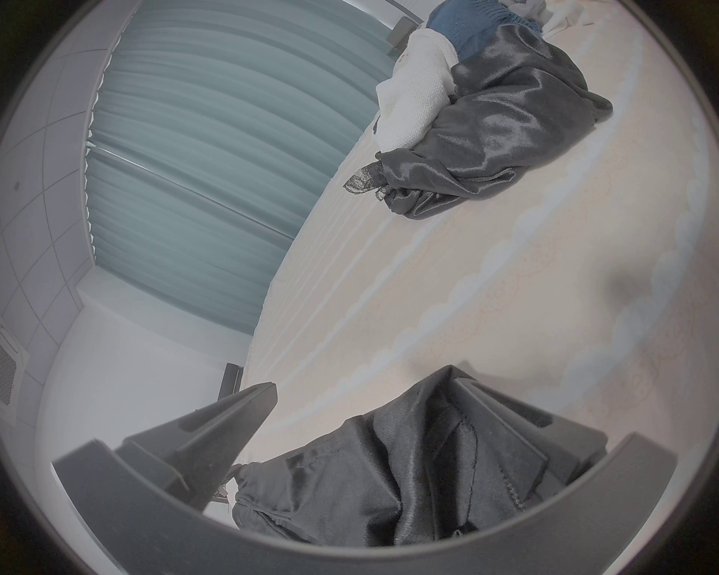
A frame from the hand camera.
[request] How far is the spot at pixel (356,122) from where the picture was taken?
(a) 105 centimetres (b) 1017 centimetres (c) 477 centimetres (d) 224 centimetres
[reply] (a)
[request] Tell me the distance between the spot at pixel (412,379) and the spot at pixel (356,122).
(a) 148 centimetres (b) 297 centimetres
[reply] (a)
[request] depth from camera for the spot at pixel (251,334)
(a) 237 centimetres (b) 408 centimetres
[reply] (a)
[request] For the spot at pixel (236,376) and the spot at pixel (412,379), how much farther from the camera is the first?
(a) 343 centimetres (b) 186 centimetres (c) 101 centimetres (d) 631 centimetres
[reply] (b)
